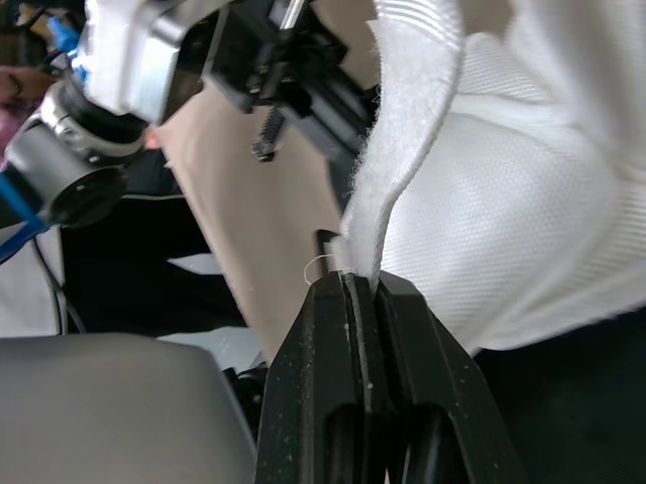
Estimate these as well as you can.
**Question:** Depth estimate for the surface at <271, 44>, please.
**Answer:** ~16.0 cm

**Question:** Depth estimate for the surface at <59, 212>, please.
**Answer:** ~27.4 cm

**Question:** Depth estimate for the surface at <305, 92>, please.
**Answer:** ~17.6 cm

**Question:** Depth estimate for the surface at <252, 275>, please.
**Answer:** ~27.7 cm

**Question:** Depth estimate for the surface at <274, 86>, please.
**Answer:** ~17.3 cm

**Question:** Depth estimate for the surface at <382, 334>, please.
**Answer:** ~6.9 cm

